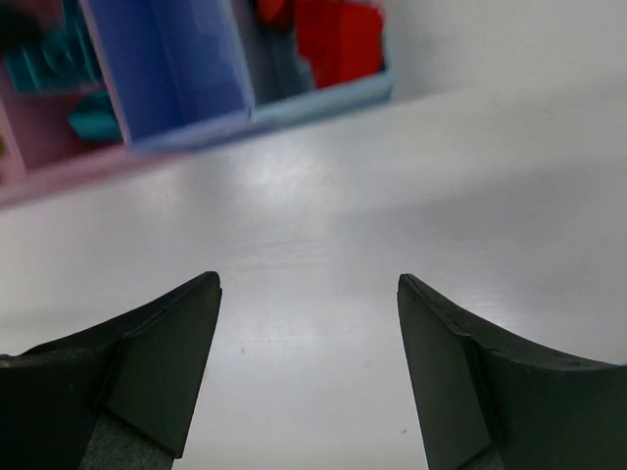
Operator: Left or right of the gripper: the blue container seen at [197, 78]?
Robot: left
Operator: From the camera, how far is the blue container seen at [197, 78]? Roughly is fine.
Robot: approximately 268 mm
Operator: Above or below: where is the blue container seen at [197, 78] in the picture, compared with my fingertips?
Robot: above
